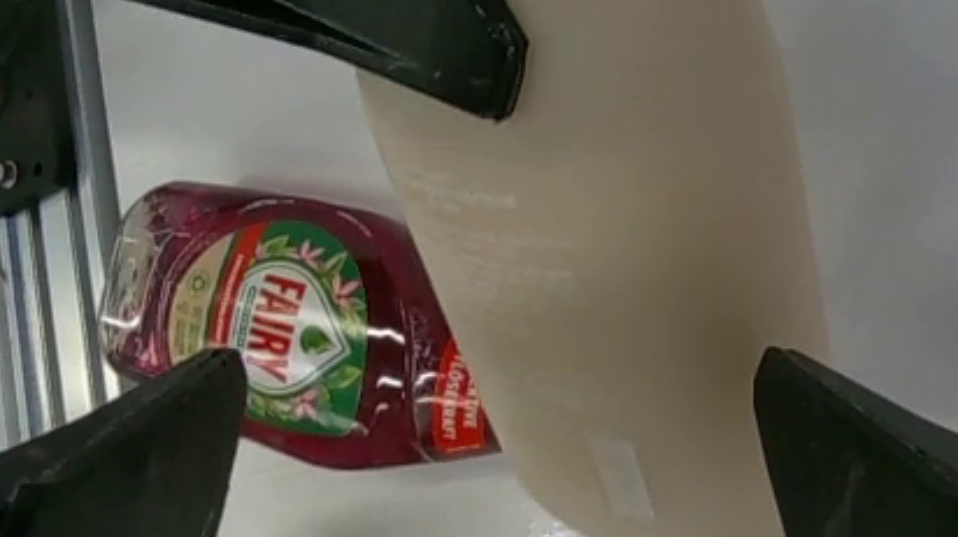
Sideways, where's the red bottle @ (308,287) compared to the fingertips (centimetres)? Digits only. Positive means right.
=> -6.5
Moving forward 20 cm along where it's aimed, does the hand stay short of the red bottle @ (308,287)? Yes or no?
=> no
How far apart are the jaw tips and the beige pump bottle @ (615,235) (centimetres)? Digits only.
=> 2.9
